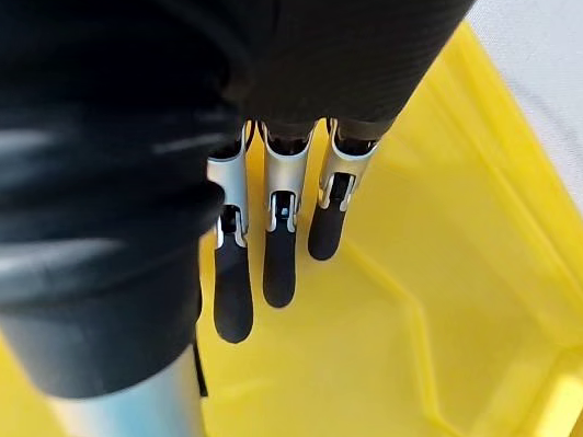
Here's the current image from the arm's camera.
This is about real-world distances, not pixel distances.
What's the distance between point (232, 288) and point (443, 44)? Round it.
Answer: The distance is about 0.10 m.
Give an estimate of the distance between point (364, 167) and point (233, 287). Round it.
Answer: That's roughly 0.06 m.
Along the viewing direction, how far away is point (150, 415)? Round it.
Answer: I'd estimate 0.06 m.
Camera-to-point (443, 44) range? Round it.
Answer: Somewhere near 0.07 m.
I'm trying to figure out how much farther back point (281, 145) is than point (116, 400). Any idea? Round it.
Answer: The gap is 0.05 m.
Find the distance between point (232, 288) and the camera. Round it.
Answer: Its depth is about 0.12 m.
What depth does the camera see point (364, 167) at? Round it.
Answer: I'd say 0.12 m.
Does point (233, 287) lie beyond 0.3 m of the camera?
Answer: no
